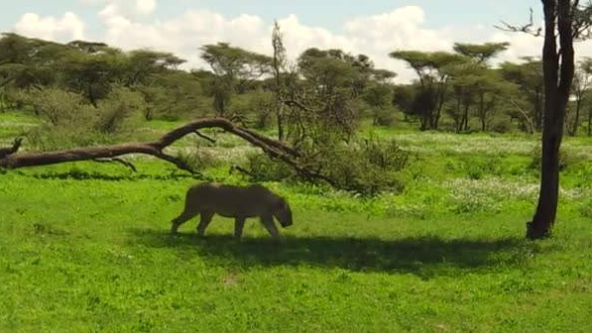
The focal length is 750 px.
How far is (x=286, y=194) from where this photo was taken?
82.5 ft

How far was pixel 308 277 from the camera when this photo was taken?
13.5 m

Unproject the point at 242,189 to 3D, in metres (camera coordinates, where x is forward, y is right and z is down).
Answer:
(17.15, -1.23, 0.53)

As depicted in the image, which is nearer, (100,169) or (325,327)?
(325,327)

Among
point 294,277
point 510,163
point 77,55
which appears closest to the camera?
point 294,277

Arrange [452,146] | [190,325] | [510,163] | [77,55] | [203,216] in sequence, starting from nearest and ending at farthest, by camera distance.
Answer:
[190,325], [203,216], [510,163], [452,146], [77,55]

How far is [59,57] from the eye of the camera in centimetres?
7131

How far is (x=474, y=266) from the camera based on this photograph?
49.8 feet

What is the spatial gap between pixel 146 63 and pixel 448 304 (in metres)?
69.3

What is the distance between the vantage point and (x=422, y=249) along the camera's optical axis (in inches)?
664

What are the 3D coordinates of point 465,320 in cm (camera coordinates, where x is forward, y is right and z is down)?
(1119, 254, 231)

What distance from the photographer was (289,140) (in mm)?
29861

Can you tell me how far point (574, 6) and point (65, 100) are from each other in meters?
28.3

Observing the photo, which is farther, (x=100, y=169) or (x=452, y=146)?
(x=452, y=146)

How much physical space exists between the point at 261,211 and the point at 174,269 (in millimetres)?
4085

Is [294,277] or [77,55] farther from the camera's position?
[77,55]

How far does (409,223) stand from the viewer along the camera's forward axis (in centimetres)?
2119

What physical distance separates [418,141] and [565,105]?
34419mm

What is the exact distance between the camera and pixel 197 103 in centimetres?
7281

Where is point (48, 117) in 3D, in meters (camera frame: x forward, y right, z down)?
(40.03, -13.26, -2.63)

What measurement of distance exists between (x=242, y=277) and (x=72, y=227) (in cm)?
563

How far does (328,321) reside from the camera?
425 inches

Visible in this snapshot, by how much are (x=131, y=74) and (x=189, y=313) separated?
68497 millimetres
